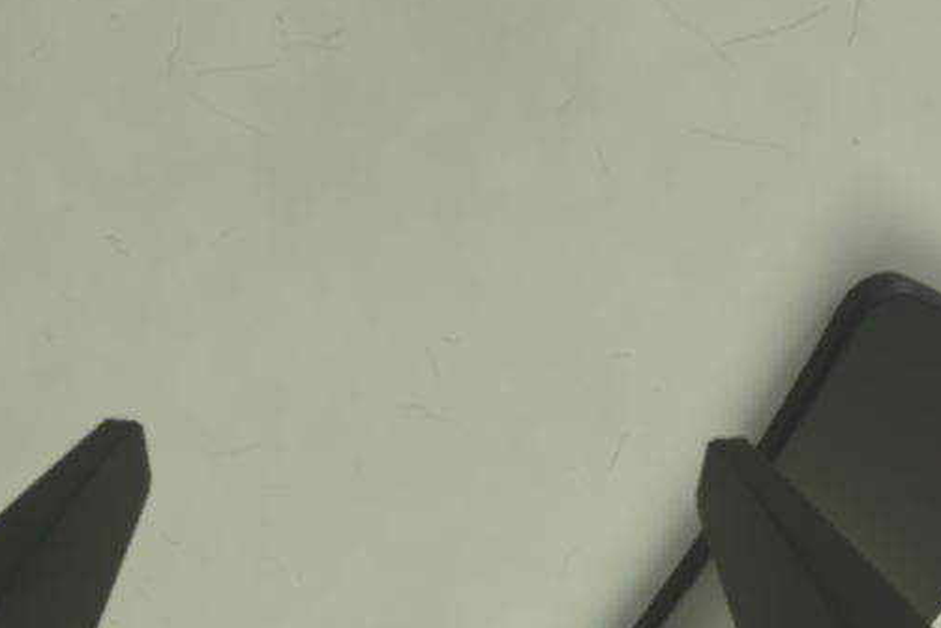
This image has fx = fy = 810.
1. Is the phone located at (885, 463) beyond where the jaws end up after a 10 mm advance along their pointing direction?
yes
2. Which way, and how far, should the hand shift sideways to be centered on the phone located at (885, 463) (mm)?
right by 90 mm
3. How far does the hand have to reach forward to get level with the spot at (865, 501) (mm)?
22 mm
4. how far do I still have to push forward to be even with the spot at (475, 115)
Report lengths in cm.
3.4 cm
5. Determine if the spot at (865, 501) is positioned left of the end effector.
no
